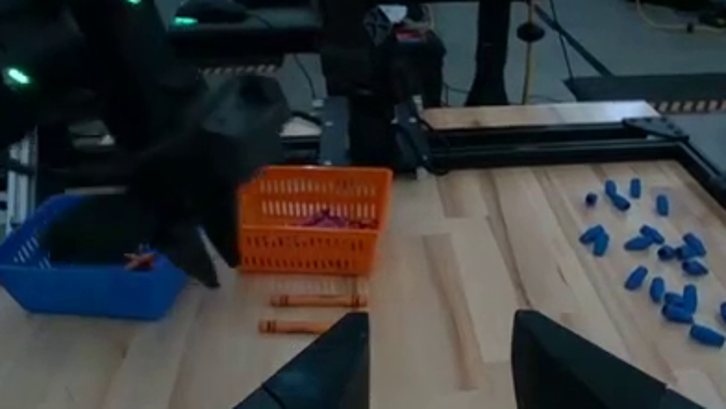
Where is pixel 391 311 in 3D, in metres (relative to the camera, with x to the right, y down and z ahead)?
(0.024, 0.090, 0.501)

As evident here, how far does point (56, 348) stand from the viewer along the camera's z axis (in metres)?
0.476

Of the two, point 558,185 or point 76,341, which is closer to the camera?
point 76,341

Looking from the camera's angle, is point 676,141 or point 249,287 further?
point 676,141

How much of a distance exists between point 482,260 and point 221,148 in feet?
0.957

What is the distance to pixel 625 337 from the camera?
46.5cm

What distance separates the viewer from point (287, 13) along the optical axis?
1.080m

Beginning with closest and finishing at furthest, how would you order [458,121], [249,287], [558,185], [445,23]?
[249,287] → [558,185] → [458,121] → [445,23]

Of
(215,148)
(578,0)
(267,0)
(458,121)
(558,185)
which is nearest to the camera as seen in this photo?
(215,148)

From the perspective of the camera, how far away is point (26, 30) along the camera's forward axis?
295 mm

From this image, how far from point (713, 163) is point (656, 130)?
0.093 meters

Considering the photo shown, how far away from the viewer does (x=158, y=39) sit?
354 millimetres

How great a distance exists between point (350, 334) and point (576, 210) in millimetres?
576

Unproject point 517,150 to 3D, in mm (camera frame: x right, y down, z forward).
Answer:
(183, -63, 711)

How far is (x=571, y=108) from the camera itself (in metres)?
0.825

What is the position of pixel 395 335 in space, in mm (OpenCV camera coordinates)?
(26, 105, 476)

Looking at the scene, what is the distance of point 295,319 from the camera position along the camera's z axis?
497mm

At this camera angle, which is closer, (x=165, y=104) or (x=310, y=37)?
(x=165, y=104)

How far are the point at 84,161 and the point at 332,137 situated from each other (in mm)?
290

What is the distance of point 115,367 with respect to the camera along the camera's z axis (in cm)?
45.7

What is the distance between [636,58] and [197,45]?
314.8 centimetres

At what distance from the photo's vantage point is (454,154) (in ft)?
2.331

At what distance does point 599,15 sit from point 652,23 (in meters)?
0.374
